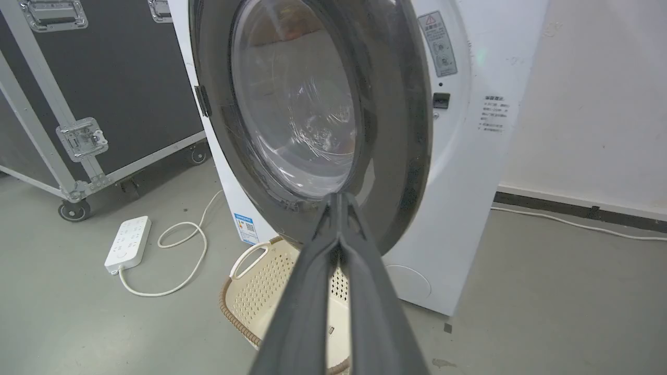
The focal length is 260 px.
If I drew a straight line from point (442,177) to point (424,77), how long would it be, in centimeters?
24.0 centimeters
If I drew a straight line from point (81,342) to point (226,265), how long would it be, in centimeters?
37.2 centimeters
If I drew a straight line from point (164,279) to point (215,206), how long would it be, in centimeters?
35.9 centimeters
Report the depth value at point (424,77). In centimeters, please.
19.6 centimeters
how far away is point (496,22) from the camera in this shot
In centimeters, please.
28.1 centimeters
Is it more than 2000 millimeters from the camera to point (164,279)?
no
